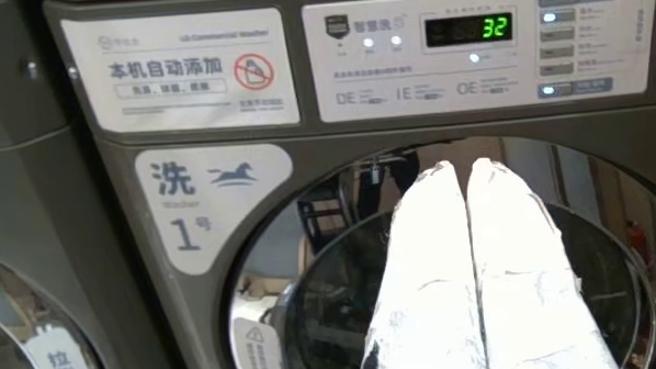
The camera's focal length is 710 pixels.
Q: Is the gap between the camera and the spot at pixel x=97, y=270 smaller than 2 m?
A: yes
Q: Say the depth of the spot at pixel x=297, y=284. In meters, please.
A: 0.751 m
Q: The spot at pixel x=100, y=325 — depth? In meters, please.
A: 0.846 m
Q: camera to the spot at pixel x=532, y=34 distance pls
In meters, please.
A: 0.569 m
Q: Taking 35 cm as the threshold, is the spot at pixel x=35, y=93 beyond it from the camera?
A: yes
